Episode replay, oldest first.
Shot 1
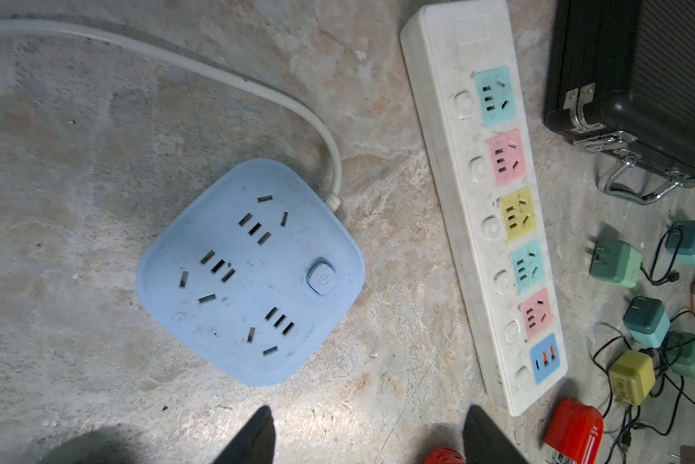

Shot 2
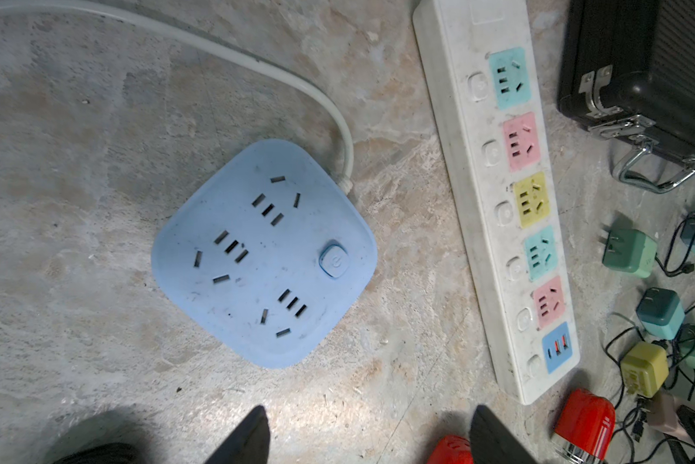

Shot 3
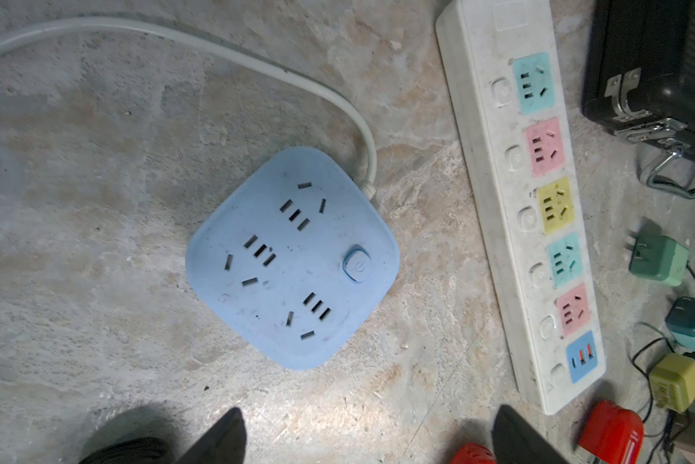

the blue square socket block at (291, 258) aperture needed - 10 cm.
